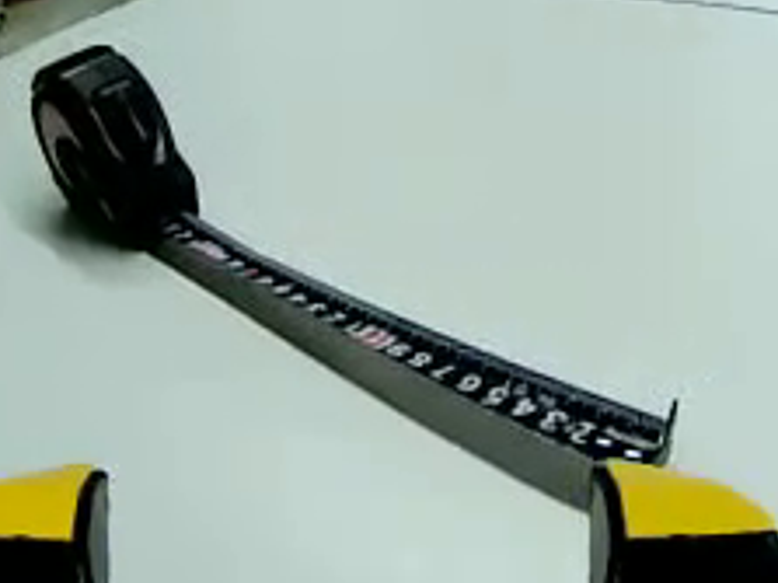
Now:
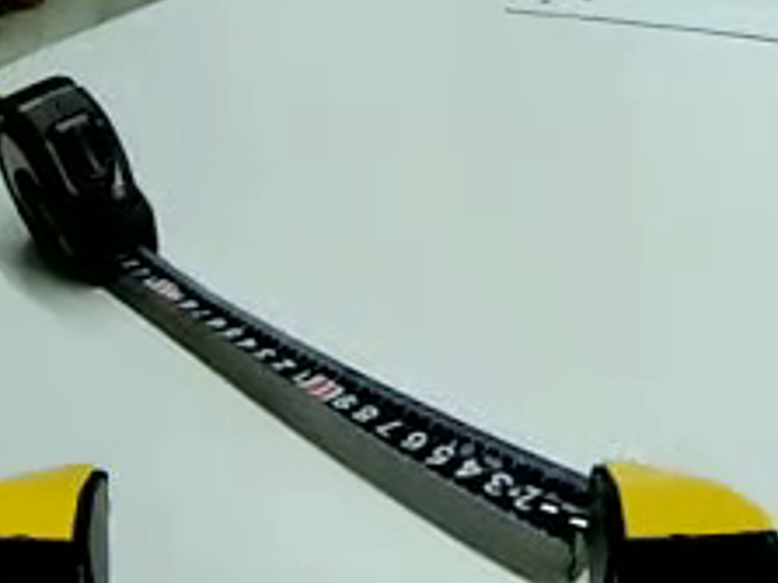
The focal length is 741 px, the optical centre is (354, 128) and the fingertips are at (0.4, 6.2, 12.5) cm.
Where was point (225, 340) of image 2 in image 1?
[274, 296]
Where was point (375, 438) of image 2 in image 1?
[429, 381]
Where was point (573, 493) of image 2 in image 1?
[628, 426]
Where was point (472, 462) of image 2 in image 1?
[526, 401]
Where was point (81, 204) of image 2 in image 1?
[125, 169]
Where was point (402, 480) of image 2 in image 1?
[457, 419]
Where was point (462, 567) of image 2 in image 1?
[517, 502]
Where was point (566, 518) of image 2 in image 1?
[621, 448]
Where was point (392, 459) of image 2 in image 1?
[447, 400]
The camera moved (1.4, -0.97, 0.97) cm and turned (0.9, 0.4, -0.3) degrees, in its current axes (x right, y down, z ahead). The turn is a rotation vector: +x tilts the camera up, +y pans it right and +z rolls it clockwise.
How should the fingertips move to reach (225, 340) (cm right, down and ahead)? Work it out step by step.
Same point in image 1: (274, 296)
Lens distortion: small
Corrected for the turn = (274, 296) rotated by (-0.9, -0.4, 0.3) degrees = (268, 308)
Disparity in x = 268 - 225 = 43 px
Pixels from centre = 268 - 354 = -86 px
Depth = (focal length × move right - pixels from centre × move ahead) / disparity = (741 × 1.4 - (-86) × 0.97) / 43 = (1037.4 - (-83.42)) / 43 = 1120.82 / 43 = 26.1 cm
Right of the camera ≈ -4.7 cm
Down from the camera ≈ 7.7 cm
From the fingertips = (right, down, depth) - fingertips = (-4.7, 7.7, 26.1) - (0.4, 6.2, 12.5) = (-5.1, 1.5, 13.6) cm
If I closed now, would that point be between the fingertips? no
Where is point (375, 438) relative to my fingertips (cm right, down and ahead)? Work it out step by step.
Same point in image 1: (429, 381)
Lens distortion: large, but it has little effect on this depth
Corrected for the turn = (429, 381) rotated by (-0.9, -0.4, 0.3) degrees = (423, 394)
Disparity in x = 423 - 375 = 48 px
Pixels from centre = 423 - 354 = 69 px
Depth = (focal length × move right - pixels from centre × move ahead) / disparity = (741 × 1.4 - 69 × 0.97) / 48 = (1037.4 - 66.93) / 48 = 970.47 / 48 = 20.2 cm
Right of the camera ≈ 0.6 cm
Down from the camera ≈ 9.0 cm
From the fingertips = (right, down, depth) - fingertips = (0.6, 9.0, 20.2) - (0.4, 6.2, 12.5) = (0.2, 2.8, 7.7) cm
If I closed now, would that point be between the fingertips? no
